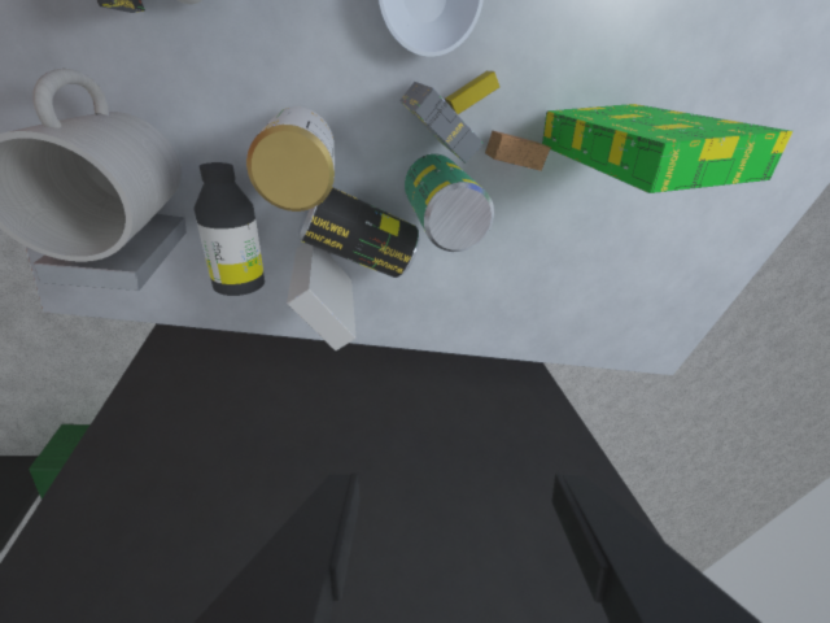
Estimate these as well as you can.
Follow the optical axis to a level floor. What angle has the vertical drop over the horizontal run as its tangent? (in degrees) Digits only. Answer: 55
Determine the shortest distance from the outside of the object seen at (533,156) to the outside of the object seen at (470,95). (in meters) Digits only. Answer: 0.04
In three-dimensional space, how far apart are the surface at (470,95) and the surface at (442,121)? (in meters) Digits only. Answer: 0.08
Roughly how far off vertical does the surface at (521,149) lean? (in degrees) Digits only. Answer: 90
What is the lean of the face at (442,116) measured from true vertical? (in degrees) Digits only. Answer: 90
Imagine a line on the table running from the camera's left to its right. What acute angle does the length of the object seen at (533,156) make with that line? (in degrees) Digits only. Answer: 14
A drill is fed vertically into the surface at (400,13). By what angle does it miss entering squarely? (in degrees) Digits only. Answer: 45
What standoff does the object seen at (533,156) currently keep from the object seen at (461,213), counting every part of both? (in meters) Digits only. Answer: 0.03
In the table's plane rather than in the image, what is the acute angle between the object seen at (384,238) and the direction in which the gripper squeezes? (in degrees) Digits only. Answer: 29
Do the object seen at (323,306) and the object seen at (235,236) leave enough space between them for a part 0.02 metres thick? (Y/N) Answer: Y
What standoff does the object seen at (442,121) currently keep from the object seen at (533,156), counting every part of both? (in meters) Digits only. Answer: 0.04
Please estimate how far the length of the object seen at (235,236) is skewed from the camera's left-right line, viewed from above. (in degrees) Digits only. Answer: 85
